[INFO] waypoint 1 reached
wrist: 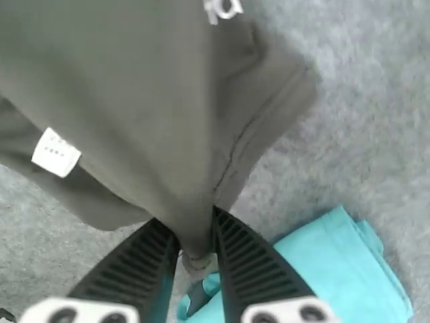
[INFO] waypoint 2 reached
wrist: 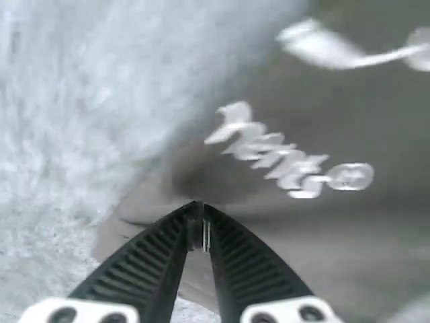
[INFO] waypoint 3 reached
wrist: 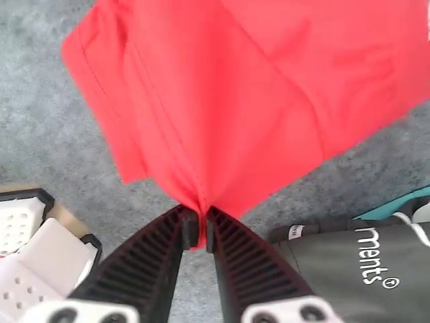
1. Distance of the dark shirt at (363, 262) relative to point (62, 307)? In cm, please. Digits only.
21.5
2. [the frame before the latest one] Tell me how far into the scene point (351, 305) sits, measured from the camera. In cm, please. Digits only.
17.4
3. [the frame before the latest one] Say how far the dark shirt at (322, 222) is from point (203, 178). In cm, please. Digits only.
6.0
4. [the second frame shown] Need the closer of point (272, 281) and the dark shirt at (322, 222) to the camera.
point (272, 281)
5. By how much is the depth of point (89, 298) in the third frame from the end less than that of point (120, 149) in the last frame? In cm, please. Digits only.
13.8
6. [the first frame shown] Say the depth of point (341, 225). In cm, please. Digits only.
21.6
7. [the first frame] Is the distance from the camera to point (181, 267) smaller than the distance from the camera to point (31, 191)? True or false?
False.
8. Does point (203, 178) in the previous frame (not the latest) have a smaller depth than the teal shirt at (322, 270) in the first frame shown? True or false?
True.
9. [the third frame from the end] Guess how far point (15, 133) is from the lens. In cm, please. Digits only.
17.4
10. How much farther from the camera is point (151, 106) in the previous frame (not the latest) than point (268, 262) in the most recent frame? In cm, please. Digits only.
2.6
